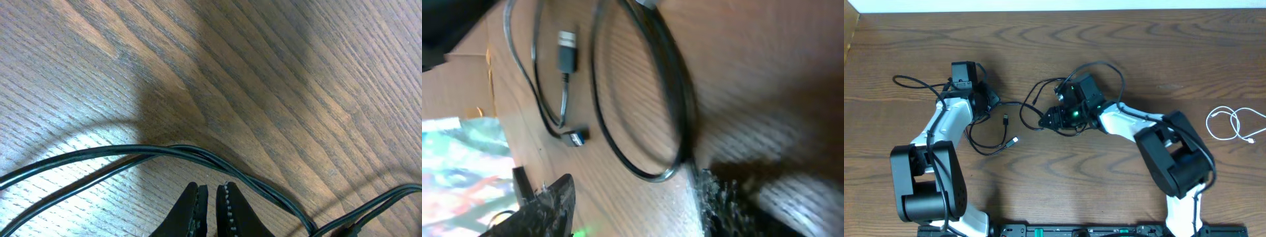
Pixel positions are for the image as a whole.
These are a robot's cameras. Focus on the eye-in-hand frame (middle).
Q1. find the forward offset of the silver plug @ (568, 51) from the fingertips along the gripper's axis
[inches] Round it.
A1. roughly 4 inches

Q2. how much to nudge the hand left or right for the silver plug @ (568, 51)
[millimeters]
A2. left: 51 millimeters

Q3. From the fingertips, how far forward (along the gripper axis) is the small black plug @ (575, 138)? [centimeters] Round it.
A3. roughly 9 centimeters

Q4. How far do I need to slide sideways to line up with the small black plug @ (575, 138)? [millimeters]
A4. left: 48 millimeters

